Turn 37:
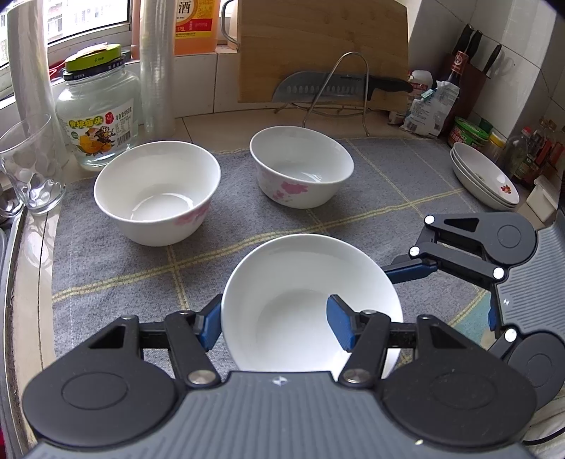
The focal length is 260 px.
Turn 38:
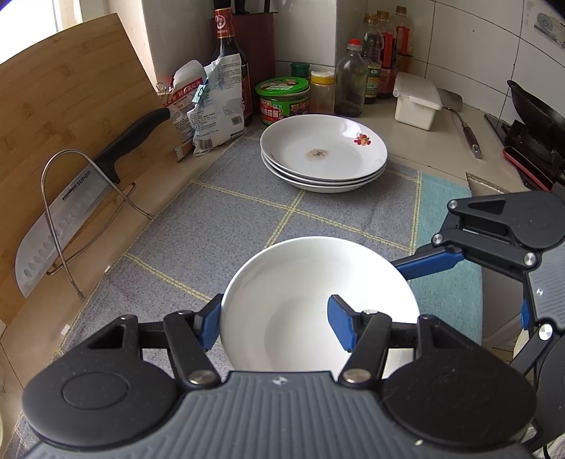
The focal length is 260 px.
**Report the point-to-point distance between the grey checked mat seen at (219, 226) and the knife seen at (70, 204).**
About 0.186 m.

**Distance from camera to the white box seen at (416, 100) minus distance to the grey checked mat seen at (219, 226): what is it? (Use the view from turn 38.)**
About 0.127 m.

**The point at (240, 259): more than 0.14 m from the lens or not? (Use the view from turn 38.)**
Yes.

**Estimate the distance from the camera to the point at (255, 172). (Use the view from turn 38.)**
About 0.383 m.

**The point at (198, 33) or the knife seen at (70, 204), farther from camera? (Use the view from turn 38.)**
The point at (198, 33).

